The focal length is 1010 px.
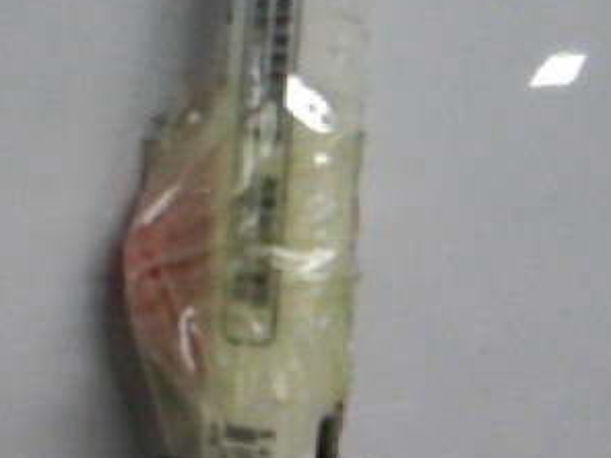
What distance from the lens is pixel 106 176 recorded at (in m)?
0.125

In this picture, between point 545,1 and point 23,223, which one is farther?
point 545,1

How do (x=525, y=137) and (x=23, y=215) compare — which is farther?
(x=525, y=137)

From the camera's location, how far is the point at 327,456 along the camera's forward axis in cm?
11.1

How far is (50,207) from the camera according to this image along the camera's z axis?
0.123 metres

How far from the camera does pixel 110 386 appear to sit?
130mm

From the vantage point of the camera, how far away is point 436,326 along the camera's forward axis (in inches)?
5.80

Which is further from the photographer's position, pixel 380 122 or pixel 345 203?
pixel 380 122

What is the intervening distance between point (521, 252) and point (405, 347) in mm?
22

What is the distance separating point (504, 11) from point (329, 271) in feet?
0.176

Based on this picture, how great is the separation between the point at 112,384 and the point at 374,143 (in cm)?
4.7

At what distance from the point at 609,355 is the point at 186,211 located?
0.258 feet

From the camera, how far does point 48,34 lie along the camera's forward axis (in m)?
0.119

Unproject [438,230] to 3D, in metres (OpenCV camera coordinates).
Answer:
(0.019, 0.000, 0.145)

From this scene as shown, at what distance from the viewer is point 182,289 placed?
0.369 feet

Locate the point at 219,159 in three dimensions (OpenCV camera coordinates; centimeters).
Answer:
(-0.9, -0.7, 11.0)

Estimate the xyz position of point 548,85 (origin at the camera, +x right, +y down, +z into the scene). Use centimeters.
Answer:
(3.4, -2.0, 14.6)

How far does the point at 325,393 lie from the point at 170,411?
0.019 m

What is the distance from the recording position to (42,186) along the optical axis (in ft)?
0.400

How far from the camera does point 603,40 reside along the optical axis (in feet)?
0.486

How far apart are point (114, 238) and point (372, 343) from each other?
4.1cm
